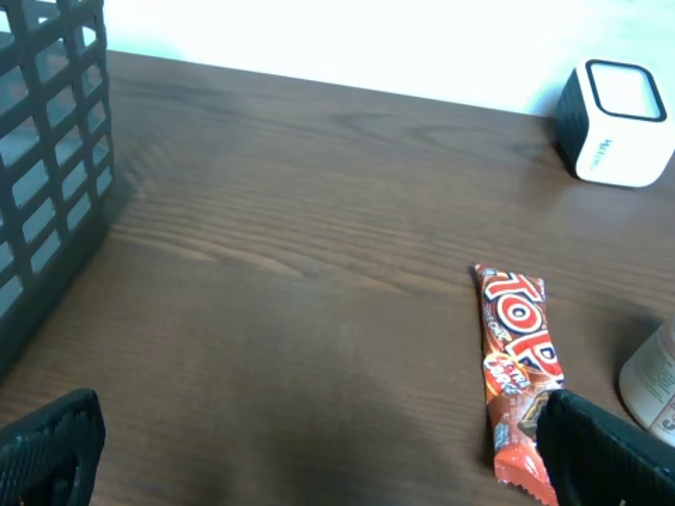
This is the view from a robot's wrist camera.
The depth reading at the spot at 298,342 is 28 centimeters.
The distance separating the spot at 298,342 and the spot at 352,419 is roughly 6 centimeters.
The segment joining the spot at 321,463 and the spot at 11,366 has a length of 18 centimeters.
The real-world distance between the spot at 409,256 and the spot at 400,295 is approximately 4 centimeters.
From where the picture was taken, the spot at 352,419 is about 25 centimeters away.
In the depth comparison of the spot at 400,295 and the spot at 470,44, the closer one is the spot at 400,295.
